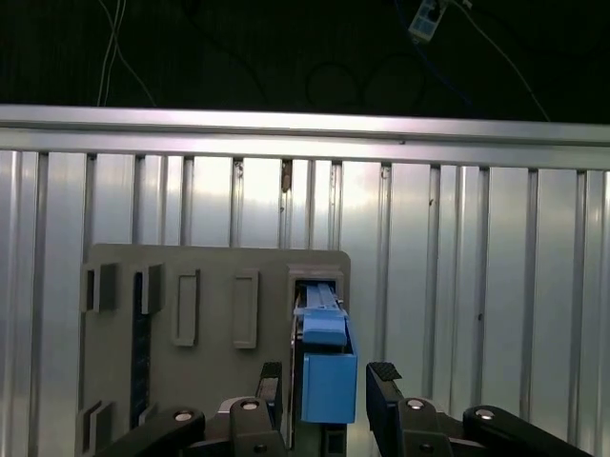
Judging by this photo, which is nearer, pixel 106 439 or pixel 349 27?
pixel 106 439

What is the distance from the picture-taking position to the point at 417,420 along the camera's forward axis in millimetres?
106

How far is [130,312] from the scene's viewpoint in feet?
0.978

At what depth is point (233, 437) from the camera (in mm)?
98

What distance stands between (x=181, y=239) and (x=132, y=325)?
0.246 ft

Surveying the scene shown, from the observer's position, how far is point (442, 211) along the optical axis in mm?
307

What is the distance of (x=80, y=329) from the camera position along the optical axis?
0.306 metres

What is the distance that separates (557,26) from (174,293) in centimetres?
137.7

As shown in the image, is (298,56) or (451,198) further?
(298,56)

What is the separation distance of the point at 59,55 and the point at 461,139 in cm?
130.7

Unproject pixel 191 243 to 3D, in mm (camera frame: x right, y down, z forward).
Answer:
(-90, 8, 305)

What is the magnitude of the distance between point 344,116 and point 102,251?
22.2 cm

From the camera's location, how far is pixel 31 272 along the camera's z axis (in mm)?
307

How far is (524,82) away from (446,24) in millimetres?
292

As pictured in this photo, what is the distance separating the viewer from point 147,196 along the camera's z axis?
0.307 metres

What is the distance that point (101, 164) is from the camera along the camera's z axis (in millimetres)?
307

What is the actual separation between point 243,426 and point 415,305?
23.1 cm

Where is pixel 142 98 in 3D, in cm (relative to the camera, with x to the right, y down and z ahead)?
(-48.8, -40.9, 114.3)

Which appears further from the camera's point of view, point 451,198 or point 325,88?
point 325,88

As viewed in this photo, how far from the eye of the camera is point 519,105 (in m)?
1.121

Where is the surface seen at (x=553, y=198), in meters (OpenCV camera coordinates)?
(0.204, -0.028, 0.306)
